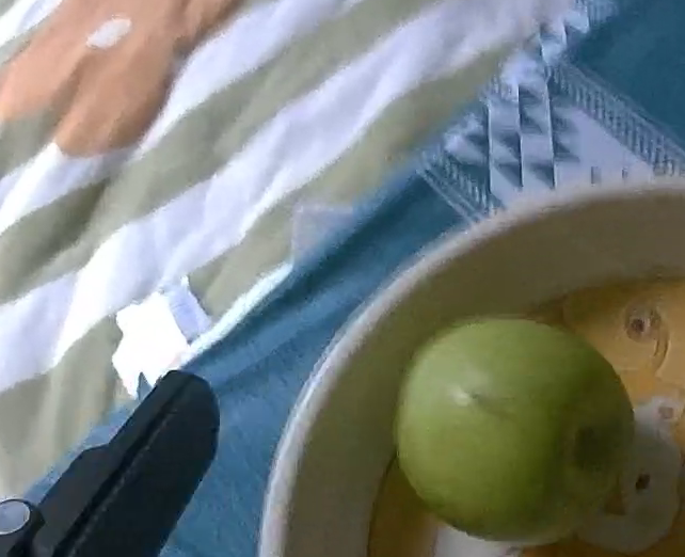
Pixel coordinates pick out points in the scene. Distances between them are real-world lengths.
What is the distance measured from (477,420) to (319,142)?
1.232ft

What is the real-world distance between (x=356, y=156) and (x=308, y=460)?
13.11 inches

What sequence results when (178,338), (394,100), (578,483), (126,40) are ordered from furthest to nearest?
(126,40) > (394,100) > (178,338) > (578,483)

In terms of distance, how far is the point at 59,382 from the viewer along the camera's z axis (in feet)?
1.414

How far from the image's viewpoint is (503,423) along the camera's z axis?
0.125 metres

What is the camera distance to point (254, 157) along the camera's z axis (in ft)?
1.621

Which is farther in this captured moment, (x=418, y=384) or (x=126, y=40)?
(x=126, y=40)

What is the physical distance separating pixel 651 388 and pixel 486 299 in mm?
52

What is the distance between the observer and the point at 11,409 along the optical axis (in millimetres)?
420

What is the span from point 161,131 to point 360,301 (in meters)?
0.386

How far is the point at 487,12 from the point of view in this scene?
48.8 centimetres

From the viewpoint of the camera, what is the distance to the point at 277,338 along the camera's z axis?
8.12 inches

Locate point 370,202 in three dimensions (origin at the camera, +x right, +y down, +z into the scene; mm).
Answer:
(9, -26, 221)

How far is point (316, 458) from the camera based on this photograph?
152 mm

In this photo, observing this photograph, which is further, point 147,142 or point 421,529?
point 147,142

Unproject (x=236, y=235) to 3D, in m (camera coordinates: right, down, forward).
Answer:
(-0.077, -0.030, 0.469)

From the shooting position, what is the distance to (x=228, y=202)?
485mm

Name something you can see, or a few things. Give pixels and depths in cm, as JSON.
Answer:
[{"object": "striped floral quilt", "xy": [127, 49], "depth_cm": 57.6}, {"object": "cream round bowl", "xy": [331, 497], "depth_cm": 15.4}]
